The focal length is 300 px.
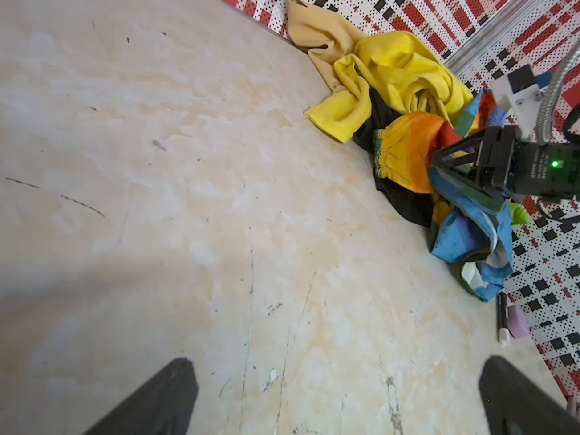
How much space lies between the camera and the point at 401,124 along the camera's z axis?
470 mm

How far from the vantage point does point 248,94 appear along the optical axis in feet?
1.211

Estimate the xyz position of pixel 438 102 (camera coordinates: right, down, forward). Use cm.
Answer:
(26.2, -18.9, 48.6)

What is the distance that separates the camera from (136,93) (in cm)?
26.9

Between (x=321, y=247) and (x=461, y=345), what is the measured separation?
25.0 centimetres

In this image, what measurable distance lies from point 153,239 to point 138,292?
1.36 inches

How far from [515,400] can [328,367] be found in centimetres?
19.1

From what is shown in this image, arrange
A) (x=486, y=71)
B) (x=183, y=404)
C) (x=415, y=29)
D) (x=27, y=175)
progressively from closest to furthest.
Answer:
(x=183, y=404), (x=27, y=175), (x=415, y=29), (x=486, y=71)

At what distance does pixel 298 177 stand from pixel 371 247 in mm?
124

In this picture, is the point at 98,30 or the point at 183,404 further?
the point at 98,30

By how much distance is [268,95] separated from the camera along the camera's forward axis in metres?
0.396

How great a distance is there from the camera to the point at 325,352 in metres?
0.251

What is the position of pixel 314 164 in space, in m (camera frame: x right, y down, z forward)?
(0.034, -0.064, 0.381)

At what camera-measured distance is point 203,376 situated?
19.4cm

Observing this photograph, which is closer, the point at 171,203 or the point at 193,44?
the point at 171,203

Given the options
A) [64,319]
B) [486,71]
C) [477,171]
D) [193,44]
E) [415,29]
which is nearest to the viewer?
[64,319]

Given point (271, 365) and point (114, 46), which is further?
point (114, 46)

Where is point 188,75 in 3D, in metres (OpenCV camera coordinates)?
(-0.101, -0.137, 0.321)

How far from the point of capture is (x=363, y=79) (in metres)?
0.506

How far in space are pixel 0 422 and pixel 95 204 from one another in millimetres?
106

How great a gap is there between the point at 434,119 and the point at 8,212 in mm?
487

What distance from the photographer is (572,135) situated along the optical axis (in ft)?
0.924

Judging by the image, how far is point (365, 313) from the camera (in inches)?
11.92
